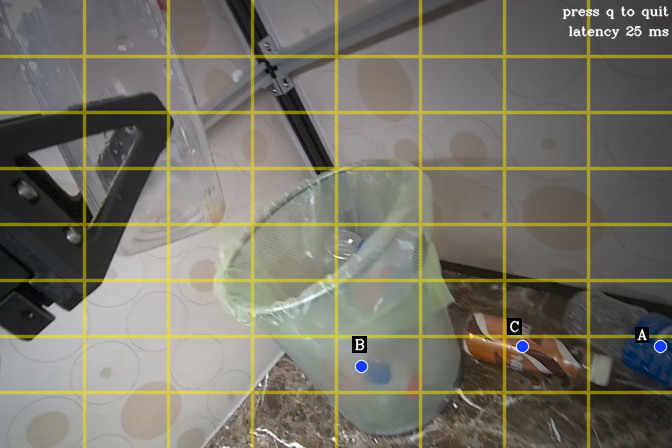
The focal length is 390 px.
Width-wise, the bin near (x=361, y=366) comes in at 22.6 cm.
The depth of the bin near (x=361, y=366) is 45.1 cm.
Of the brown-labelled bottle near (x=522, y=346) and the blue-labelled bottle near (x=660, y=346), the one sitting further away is the brown-labelled bottle.
